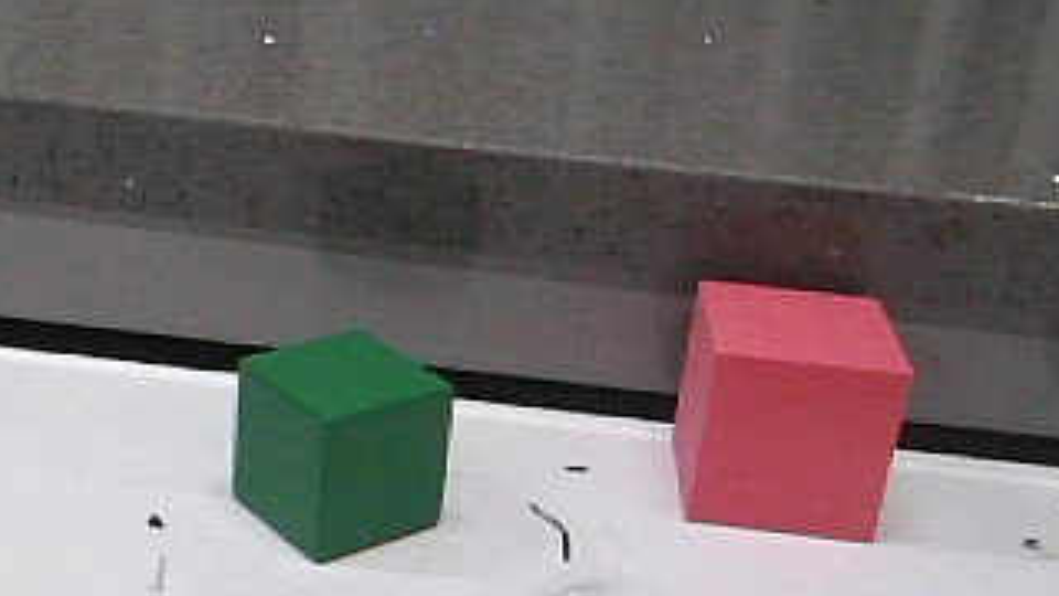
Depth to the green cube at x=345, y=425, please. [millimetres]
466 millimetres
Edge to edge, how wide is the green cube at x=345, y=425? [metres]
0.065 metres
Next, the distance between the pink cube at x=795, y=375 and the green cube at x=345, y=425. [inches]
5.5 inches
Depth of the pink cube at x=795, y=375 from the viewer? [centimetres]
49.6 centimetres
